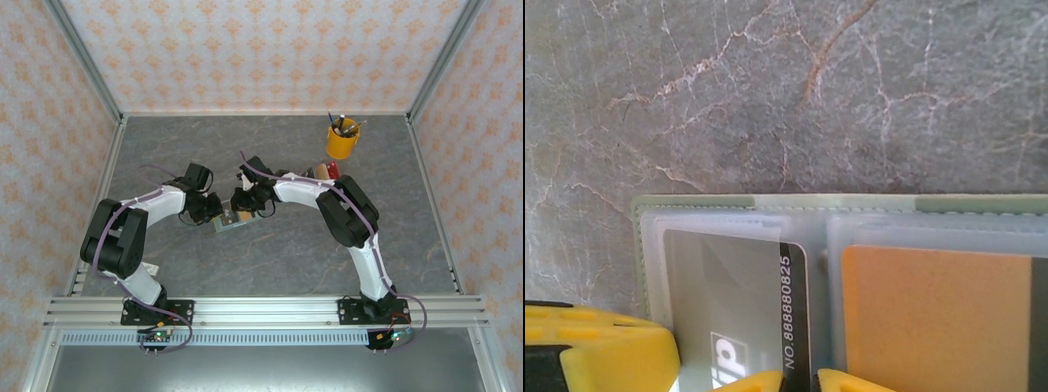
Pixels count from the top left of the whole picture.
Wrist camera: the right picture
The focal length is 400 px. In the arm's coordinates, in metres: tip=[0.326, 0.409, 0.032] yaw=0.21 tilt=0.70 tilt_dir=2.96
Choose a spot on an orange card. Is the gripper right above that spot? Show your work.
Orange card: pixel (936, 333)
Where the gripper would land: (800, 386)
Offset right in the image ≈ 0.030 m
Offset up in the image ≈ 0.020 m
Image right, in the arm's axes = (cos(yaw), sin(yaw)) = (cos(0.21), sin(0.21)) = (0.978, 0.208)
Image up, in the arm's axes = (-sin(yaw), cos(yaw)) = (-0.208, 0.978)
Move = offset right · image right + offset up · image up = 0.030 · (0.978, 0.208) + 0.020 · (-0.208, 0.978) = (0.025, 0.026) m
Goal = tip + move = (0.326, 0.409) + (0.025, 0.026) = (0.351, 0.435) m
Length of the move = √(0.025² + 0.026²) = 0.036 m
Lined up (within 0.02 m)? 0.036 ≥ 0.02, so no
